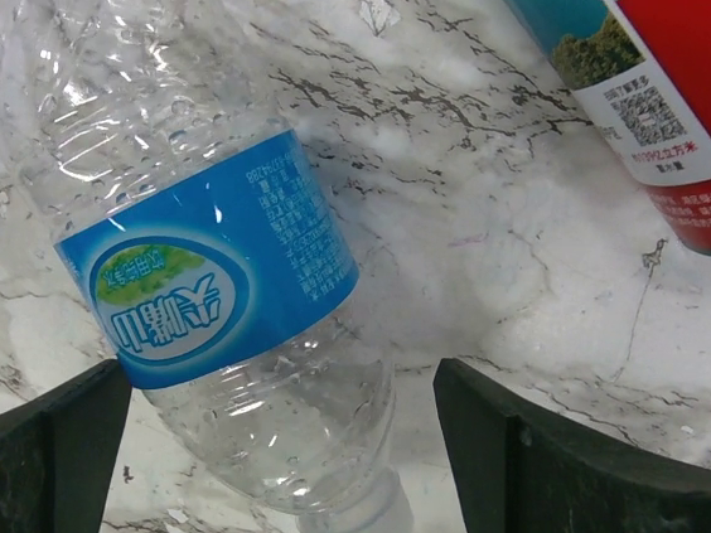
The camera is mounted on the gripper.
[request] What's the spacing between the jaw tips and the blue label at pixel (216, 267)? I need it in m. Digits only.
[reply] 0.047
